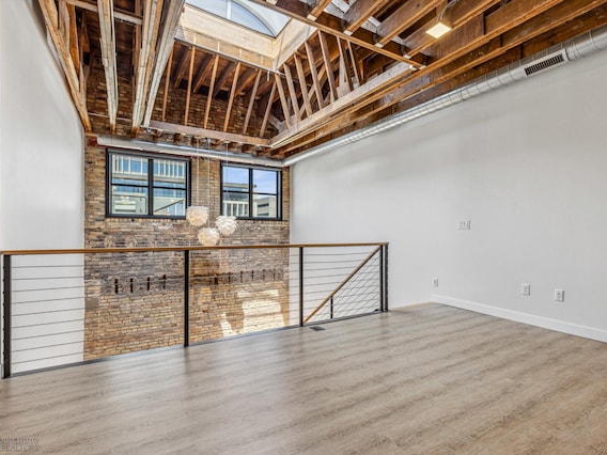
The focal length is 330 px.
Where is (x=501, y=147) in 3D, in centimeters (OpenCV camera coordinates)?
(249, -100, 408)

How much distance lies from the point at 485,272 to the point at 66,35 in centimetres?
542

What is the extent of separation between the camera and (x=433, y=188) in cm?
495

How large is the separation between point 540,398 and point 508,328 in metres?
1.64

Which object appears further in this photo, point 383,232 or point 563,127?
point 383,232

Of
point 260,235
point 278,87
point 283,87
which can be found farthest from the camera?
point 260,235

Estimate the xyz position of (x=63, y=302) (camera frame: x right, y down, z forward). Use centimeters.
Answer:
(-340, 107, 491)

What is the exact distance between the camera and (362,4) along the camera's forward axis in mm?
2846

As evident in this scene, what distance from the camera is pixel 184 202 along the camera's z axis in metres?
7.75

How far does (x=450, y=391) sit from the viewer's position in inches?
91.3

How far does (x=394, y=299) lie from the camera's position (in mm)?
5629

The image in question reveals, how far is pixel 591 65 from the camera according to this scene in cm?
328

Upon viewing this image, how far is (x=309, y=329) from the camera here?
3833mm

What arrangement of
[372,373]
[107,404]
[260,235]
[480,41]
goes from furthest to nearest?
1. [260,235]
2. [480,41]
3. [372,373]
4. [107,404]

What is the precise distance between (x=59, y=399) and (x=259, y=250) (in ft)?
20.2

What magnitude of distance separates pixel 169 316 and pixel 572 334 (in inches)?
271

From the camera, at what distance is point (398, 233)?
5.60 metres

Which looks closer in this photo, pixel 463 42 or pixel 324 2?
pixel 324 2

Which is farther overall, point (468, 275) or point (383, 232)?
point (383, 232)

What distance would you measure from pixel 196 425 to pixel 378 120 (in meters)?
4.88

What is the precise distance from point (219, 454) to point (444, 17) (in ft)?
12.0

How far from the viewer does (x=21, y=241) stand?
9.73ft

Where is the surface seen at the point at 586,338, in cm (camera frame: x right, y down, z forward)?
(293, 114, 332)
